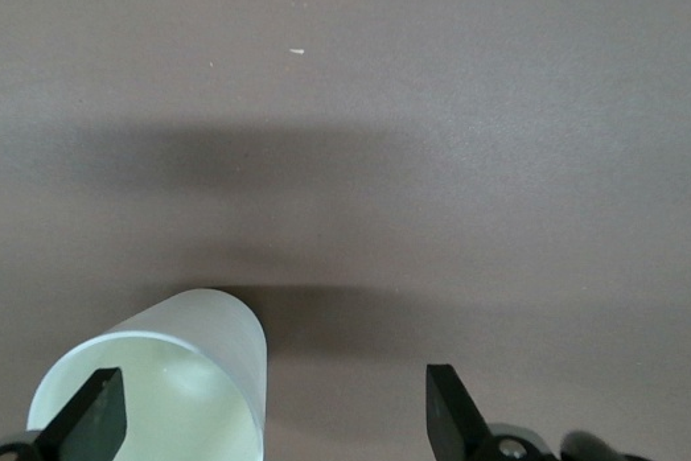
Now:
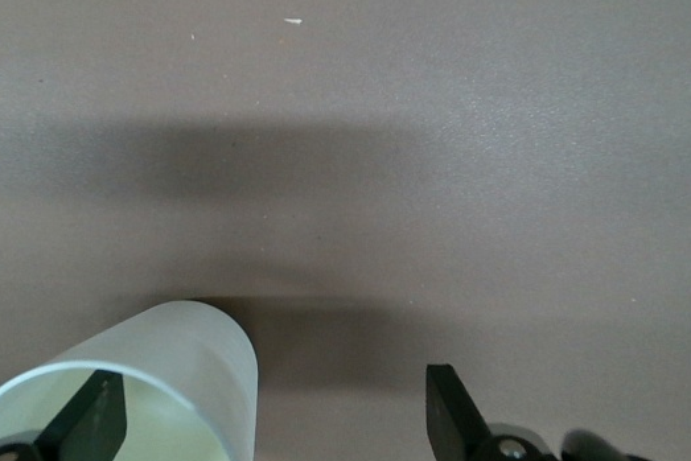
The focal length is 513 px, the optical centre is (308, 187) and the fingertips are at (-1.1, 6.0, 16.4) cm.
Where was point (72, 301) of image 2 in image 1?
[106, 290]
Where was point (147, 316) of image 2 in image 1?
[169, 304]
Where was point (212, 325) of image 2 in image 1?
[226, 313]
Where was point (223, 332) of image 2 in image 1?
[238, 314]
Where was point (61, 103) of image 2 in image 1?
[98, 120]
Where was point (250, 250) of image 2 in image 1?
[259, 245]
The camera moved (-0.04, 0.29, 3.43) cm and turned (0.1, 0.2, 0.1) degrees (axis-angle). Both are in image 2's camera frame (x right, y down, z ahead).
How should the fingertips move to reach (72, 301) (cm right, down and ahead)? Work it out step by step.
Match in image 1: (106, 290)
Lens distortion: small
With the camera's turn undone = (106, 290) rotated by (-0.1, -0.2, -0.1) degrees = (104, 291)
Parallax in x = 104 - 72 = 32 px
Pixels from centre = 104 - 308 = -204 px
Depth = (focal length × move right - pixels from centre × move ahead) / parallax = (513 × (-0.04) - (-204) × 3.43) / 32 = (-20.52 - (-699.72)) / 32 = 679.2 / 32 = 21.2 cm
Right of the camera ≈ -9.9 cm
Down from the camera ≈ 4.8 cm
Offset = (right, down, depth) - fingertips = (-9.9, 4.8, 21.2) - (-1.1, 6.0, 16.4) = (-8.8, -1.2, 4.8) cm
Between the fingers? no
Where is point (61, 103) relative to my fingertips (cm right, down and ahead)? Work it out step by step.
Match in image 1: (98, 120)
Lens distortion: small
With the camera's turn undone = (98, 120) rotated by (-0.1, -0.2, -0.1) degrees = (96, 121)
Parallax in x = 96 - 61 = 35 px
Pixels from centre = 96 - 308 = -212 px
Depth = (focal length × move right - pixels from centre × move ahead) / parallax = (513 × (-0.04) - (-212) × 3.43) / 35 = (-20.52 - (-727.16)) / 35 = 706.64 / 35 = 20.2 cm
Right of the camera = (x - centre x) × depth / focal length = (61 - 308) × 20.2 / 513 = -9.7 cm
Down from the camera = (y - centre y) × depth / focal length = (103 - 187) × 20.2 / 513 = -3.3 cm
Offset = (right, down, depth) - fingertips = (-9.7, -3.3, 20.2) - (-1.1, 6.0, 16.4) = (-8.6, -9.3, 3.8) cm
Between the fingers? no
